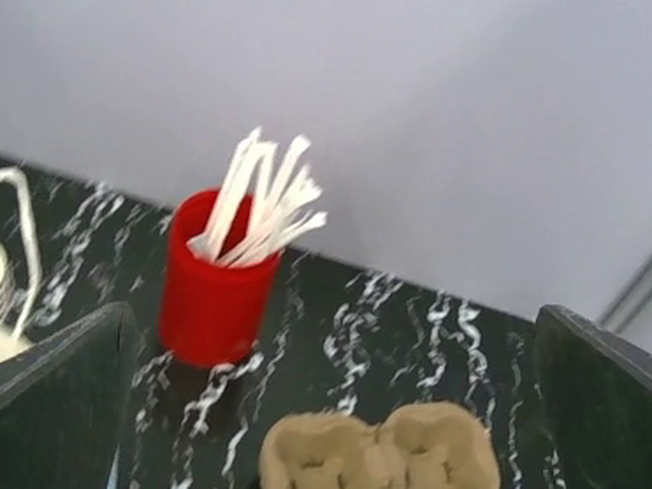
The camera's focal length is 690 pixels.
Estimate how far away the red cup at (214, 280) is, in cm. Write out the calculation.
Actual size ≈ 10.1 cm
Opposite edges: (167, 266), (268, 296)
Size in pixels = √((268 - 167)² + (296 - 266)²) = 105 px
Depth = focal length × actual size / size in pixels = 690 × 10.1 / 105 = 66.4 cm
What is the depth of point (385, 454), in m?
0.613
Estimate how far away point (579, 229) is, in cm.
78.1
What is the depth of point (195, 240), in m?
0.682
